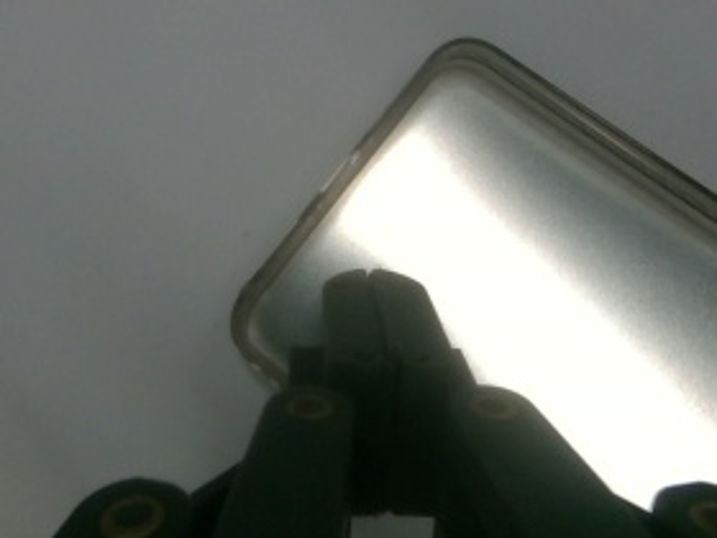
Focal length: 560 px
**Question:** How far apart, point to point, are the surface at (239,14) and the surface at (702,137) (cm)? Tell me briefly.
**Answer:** Roughly 10.5 cm in a straight line.

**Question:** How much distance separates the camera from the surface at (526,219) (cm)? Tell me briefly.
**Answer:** It's 12.1 cm away.

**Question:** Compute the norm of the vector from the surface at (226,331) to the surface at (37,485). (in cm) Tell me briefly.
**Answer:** They're about 5.1 cm apart.

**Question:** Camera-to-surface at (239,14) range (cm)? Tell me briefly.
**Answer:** Around 12.6 cm.

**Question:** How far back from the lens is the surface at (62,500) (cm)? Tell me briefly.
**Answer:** 11.0 cm or so.

